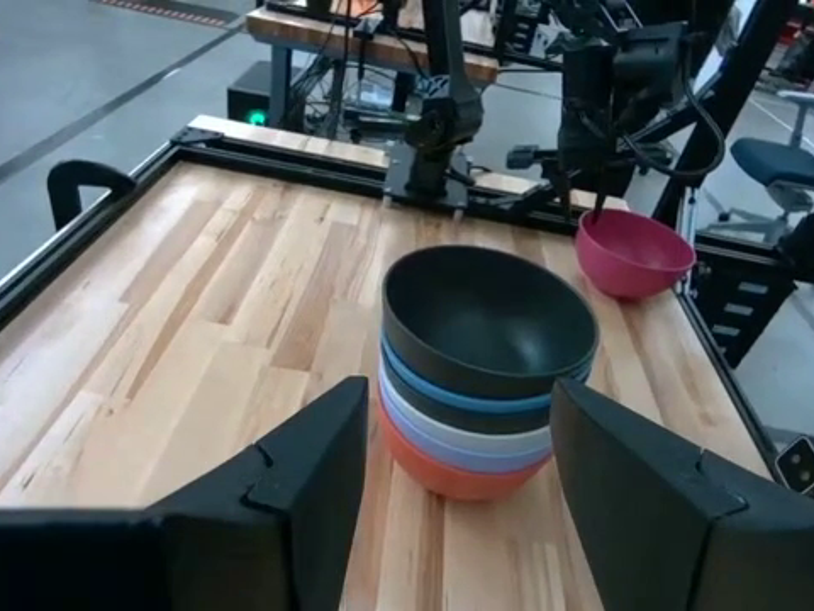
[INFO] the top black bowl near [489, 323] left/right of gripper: Right.
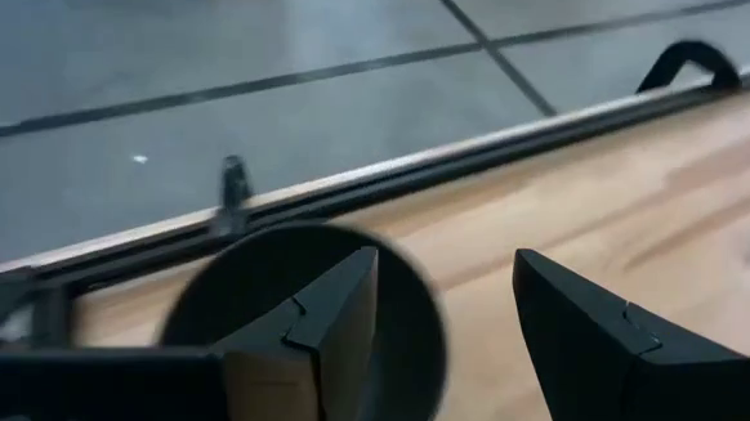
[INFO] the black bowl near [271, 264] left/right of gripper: Left.
